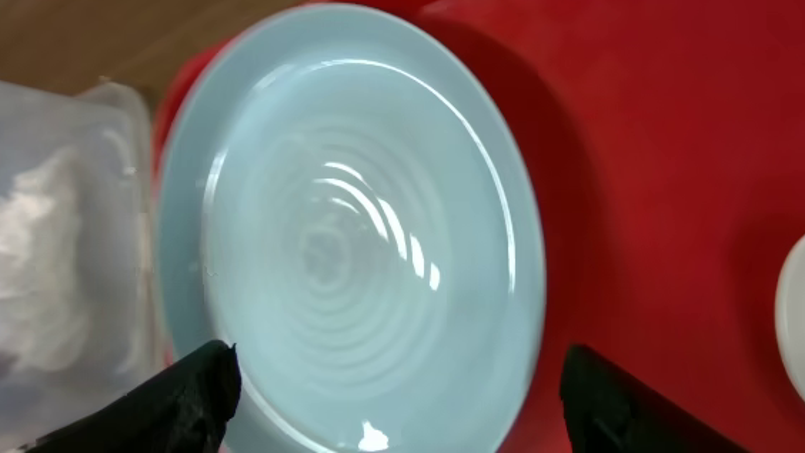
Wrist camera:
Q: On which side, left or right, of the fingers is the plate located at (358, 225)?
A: left
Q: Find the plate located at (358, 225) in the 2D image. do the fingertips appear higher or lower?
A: lower
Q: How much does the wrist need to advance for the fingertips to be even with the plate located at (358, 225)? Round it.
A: around 9 centimeters
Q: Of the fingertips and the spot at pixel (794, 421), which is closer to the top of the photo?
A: the fingertips
